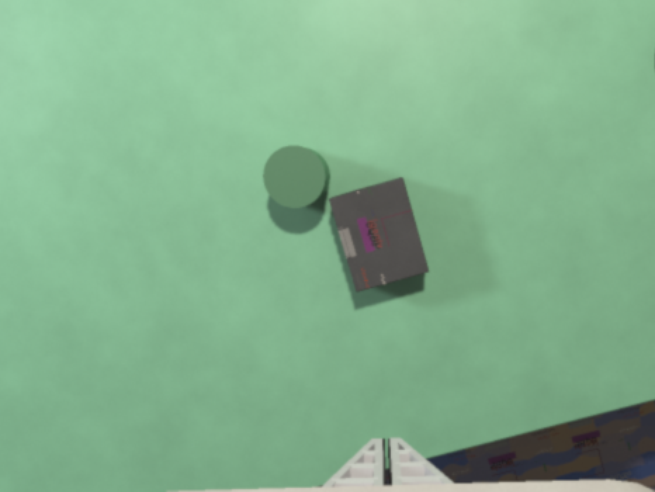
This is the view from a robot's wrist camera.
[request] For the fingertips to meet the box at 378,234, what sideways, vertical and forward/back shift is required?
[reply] Shift 0.2 centimeters left, 3.1 centimeters up and 26.1 centimeters forward.
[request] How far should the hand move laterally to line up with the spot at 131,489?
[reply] It comes to 22.3 centimeters left.
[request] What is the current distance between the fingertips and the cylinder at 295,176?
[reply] 27.5 centimeters away.
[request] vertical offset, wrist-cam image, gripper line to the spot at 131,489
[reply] Go 20.5 centimeters down.
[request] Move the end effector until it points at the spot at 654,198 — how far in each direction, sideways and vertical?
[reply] That's 22.5 centimeters right and 5.5 centimeters up.
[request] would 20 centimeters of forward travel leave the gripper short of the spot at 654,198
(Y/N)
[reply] Y
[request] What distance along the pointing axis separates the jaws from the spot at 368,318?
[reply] 29.7 centimeters forward.
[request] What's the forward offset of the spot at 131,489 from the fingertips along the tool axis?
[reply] About 29.7 centimeters.
